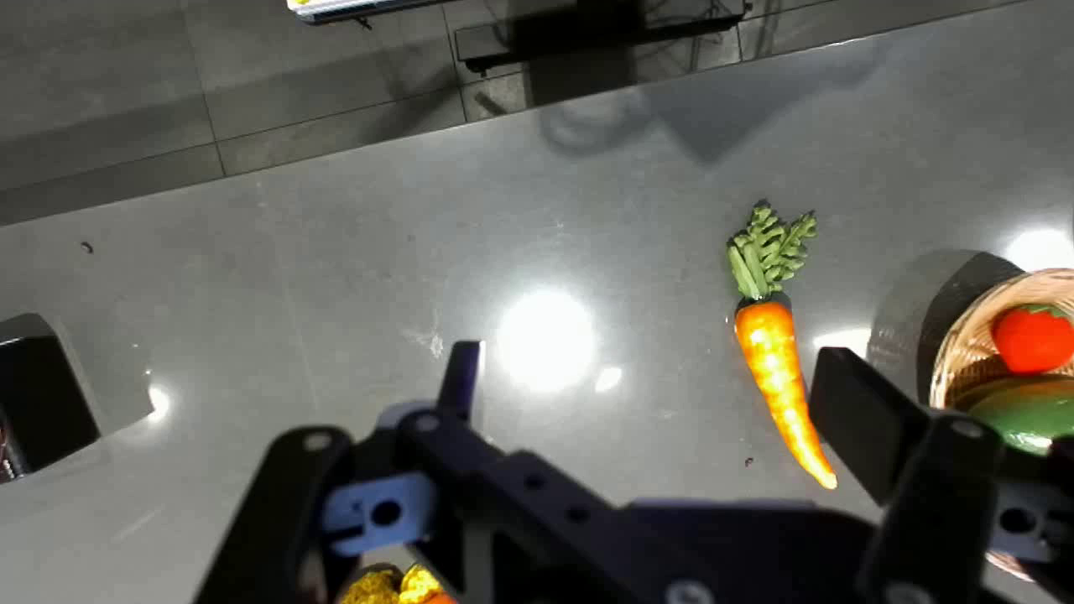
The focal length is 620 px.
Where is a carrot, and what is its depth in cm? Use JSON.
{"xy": [766, 250], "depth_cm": 45.9}
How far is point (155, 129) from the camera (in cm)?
134.1
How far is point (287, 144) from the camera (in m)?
1.32
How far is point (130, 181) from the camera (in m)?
1.37
